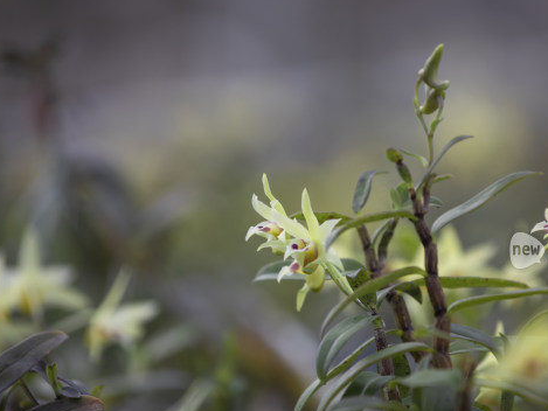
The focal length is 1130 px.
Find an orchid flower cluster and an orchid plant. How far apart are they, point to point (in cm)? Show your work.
Orchid flower cluster: at (298, 242), depth ~ 37.1 cm
Orchid plant: at (478, 375), depth ~ 37.4 cm
Difference across the image ~ 7.4 cm
Depth difference = 37.4 - 37.1 = 0.3 cm
Total distance = sqrt(difference across the image**2 + depth difference**2) = sqrt(7.4**2 + 0.3**2) = 7.4 cm
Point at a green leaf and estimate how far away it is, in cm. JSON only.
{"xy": [510, 297], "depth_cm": 36.8}
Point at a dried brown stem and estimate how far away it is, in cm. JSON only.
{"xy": [377, 319], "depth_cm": 37.6}
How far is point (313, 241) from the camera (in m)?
0.37
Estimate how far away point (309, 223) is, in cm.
37.2
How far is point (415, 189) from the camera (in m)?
0.36
